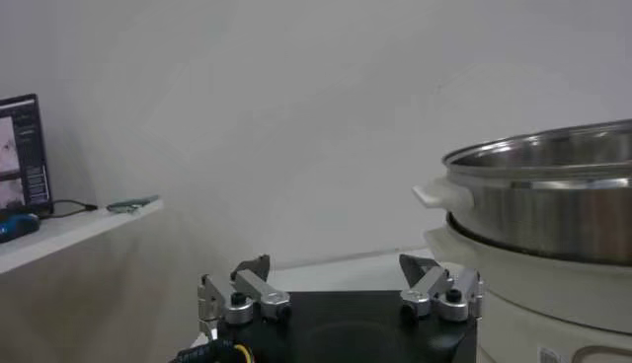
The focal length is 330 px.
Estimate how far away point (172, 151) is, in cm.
70.9
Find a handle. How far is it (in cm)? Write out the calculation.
Position in the image: (441, 194)
Opposite edges: (414, 193), (471, 193)
Apparent size = 471 - 414 = 57 px
Actual size ≈ 6.0 cm
Depth = focal length × actual size / apparent size = 330 × 6.0 / 57 = 34.7 cm
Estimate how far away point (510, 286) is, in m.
0.293
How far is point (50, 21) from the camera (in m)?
0.689
